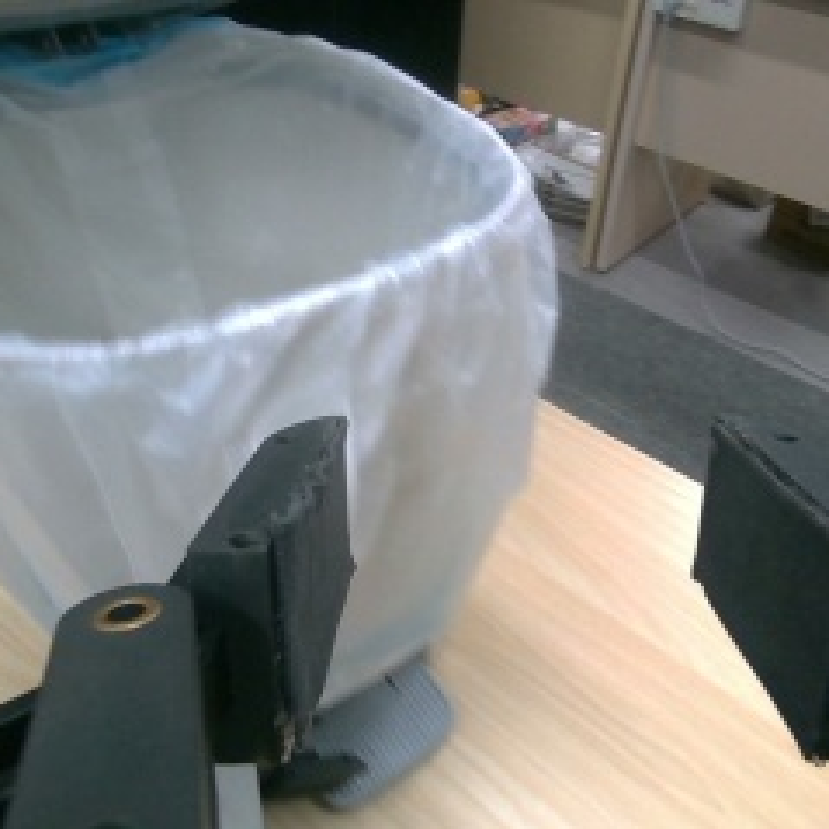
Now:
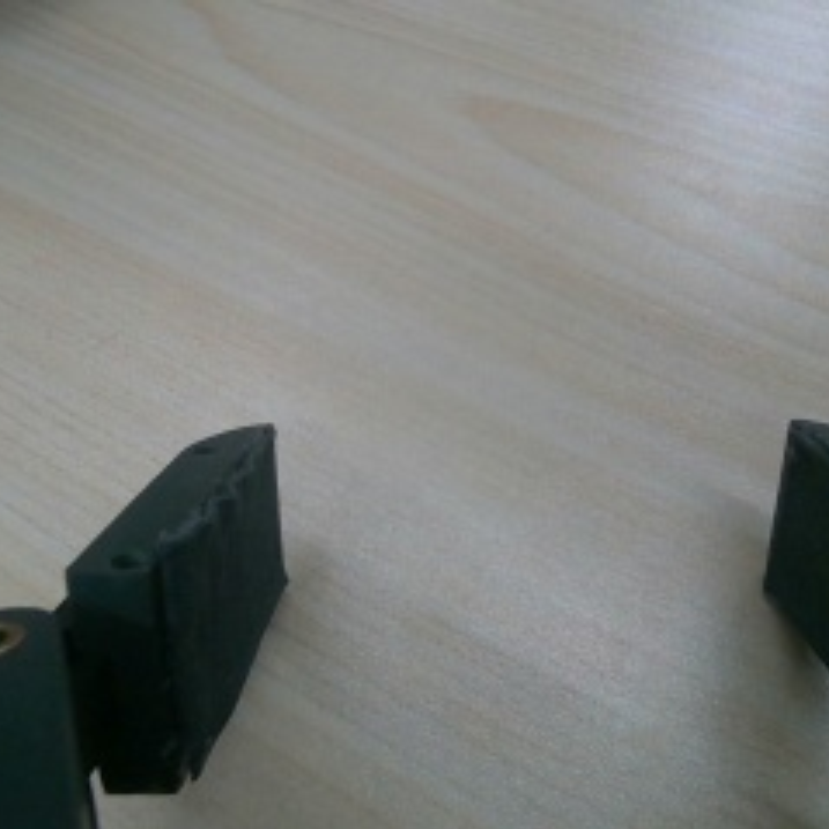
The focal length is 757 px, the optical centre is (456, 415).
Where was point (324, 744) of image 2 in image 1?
out of view
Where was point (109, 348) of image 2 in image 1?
out of view
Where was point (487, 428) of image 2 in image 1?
out of view
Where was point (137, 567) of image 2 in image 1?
on the gripper
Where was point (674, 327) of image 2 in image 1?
out of view
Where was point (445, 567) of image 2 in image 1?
out of view
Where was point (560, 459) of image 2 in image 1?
out of view
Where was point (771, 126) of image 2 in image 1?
out of view
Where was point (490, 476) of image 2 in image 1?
out of view
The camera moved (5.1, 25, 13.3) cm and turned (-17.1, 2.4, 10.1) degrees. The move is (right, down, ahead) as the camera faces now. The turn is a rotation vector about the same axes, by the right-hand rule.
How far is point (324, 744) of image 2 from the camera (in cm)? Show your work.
Same point in image 1: out of view, so can't triangulate
Depth by eye ≈ 10.0 cm
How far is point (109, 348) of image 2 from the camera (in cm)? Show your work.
Same point in image 1: out of view, so can't triangulate
Depth by eye ≈ 13.2 cm
